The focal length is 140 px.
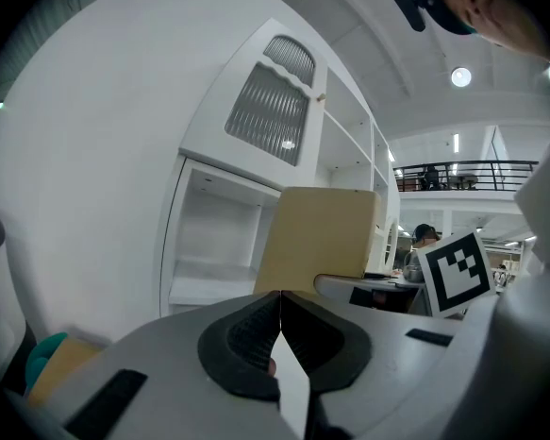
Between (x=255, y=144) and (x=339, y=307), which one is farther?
(x=255, y=144)

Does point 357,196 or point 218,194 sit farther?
point 218,194

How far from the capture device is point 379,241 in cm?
72.2

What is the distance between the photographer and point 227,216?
472mm

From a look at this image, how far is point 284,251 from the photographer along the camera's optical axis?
0.720ft

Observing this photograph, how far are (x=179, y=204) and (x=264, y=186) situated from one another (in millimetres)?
164

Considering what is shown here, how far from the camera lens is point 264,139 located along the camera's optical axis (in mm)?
275

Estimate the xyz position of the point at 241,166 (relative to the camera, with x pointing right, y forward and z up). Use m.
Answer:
(-0.060, 0.248, 0.098)

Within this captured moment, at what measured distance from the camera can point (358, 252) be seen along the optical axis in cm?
15.7

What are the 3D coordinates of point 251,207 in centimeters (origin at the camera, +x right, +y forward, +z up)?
(-8.6, 51.6, 4.7)

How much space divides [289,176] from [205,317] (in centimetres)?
29.2

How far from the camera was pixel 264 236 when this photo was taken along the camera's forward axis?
477mm

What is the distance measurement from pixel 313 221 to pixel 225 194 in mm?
301

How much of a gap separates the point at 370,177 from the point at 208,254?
75.4 centimetres

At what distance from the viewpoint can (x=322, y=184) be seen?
731 mm

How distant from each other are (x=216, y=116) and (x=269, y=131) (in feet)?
0.373

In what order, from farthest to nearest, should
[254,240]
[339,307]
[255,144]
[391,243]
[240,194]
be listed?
[391,243], [254,240], [240,194], [255,144], [339,307]

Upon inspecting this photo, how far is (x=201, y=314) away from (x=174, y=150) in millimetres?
247

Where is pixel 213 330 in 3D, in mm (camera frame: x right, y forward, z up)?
(-29, 54, -51)

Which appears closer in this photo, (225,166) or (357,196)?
(357,196)

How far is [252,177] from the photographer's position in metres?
0.271

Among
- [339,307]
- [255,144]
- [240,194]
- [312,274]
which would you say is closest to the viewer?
[339,307]

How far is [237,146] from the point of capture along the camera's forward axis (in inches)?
9.50
